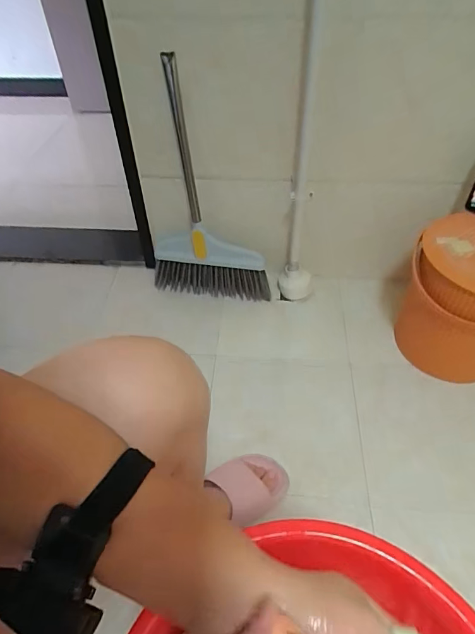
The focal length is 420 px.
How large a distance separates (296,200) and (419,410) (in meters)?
0.538

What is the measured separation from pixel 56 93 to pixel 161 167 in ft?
3.705

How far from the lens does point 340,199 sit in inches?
38.06

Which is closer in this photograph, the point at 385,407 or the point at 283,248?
the point at 385,407

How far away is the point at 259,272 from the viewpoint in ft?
3.328

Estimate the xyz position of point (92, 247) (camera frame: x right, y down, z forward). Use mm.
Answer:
(-445, -214, 1288)

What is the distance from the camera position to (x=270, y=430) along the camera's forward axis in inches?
32.18

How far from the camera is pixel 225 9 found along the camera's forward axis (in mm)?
763

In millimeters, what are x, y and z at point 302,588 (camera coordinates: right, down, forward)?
(37, 156, 241)

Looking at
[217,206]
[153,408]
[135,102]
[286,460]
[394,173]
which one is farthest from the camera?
[135,102]

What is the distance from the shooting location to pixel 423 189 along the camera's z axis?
93.0cm

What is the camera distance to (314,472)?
0.755 meters

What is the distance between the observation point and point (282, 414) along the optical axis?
2.806 feet

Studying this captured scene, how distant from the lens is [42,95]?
1.731 m

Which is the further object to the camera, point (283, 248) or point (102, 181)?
point (102, 181)

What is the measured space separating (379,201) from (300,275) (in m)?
0.245

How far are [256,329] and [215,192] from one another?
339mm

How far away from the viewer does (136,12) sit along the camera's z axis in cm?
89.3

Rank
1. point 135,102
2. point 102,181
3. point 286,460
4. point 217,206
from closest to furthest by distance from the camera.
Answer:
point 286,460
point 217,206
point 135,102
point 102,181

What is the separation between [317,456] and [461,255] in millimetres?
464

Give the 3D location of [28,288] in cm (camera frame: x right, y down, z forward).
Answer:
(-56.5, -7.8, 113.3)

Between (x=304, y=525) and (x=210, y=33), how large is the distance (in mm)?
832

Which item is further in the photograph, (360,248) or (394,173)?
(360,248)
